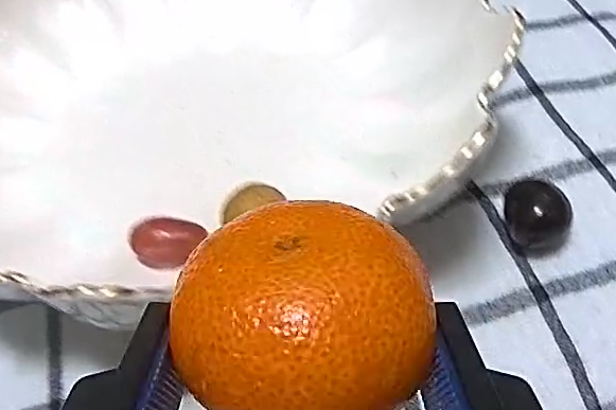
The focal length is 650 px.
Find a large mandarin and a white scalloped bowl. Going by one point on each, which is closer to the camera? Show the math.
Large mandarin: pixel (303, 321), depth ≈ 9.5 cm
White scalloped bowl: pixel (12, 25), depth ≈ 32.3 cm
Compare the depths: 9.5 < 32.3
Answer: large mandarin
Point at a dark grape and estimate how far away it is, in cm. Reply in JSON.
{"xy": [538, 213], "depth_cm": 23.0}
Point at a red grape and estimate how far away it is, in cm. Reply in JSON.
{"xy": [162, 238], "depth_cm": 23.5}
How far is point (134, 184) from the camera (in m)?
0.278
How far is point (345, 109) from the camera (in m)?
0.300
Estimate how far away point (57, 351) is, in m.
0.225
